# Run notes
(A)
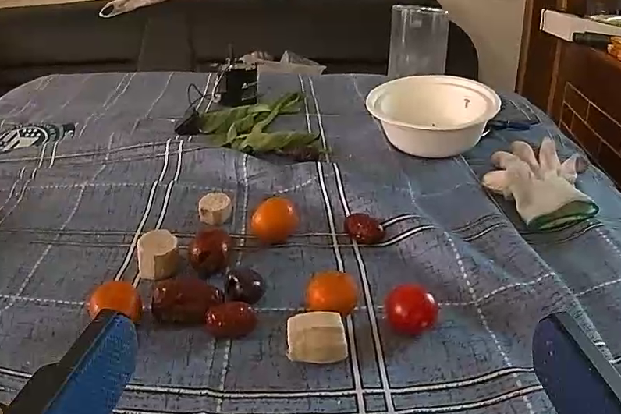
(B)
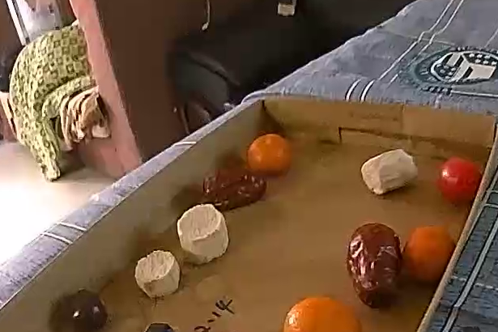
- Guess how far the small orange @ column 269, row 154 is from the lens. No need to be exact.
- The camera is 14 in from the small orange @ column 269, row 154.
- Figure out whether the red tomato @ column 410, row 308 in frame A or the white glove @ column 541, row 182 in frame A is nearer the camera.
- The red tomato, by the look of it.
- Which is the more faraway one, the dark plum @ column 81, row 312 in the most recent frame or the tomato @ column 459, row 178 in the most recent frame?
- The tomato is the more distant one.
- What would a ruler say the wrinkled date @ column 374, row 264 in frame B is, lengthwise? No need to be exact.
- Around 2 in long.
